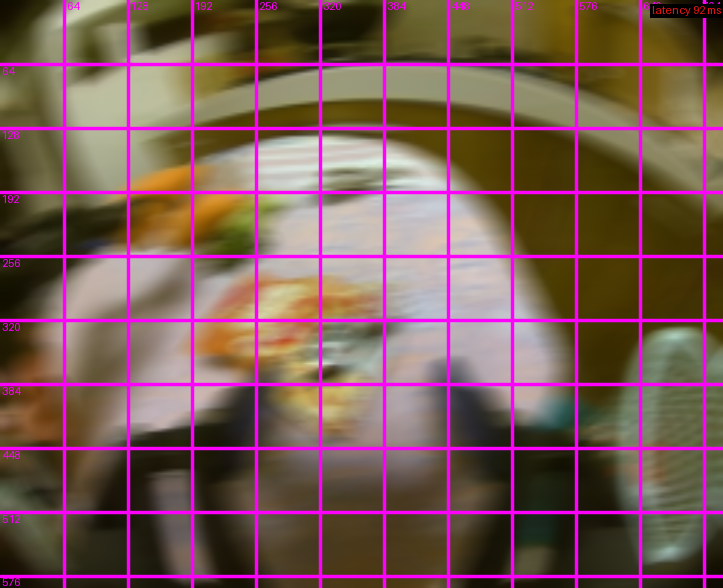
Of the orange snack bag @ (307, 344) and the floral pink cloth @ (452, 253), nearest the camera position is the orange snack bag.
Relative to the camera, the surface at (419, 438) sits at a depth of 11.8cm.
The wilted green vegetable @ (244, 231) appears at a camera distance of 20.4cm.
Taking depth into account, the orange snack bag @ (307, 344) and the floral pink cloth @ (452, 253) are 11.7cm apart.
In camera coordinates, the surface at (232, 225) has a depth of 20.3cm.
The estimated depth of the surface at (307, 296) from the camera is 16.7cm.
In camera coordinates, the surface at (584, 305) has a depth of 38.3cm.
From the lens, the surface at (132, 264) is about 23.9cm away.
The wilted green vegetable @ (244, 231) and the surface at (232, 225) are 1.3cm apart.
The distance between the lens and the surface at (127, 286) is 21.6cm.
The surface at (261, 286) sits 17.4cm from the camera.
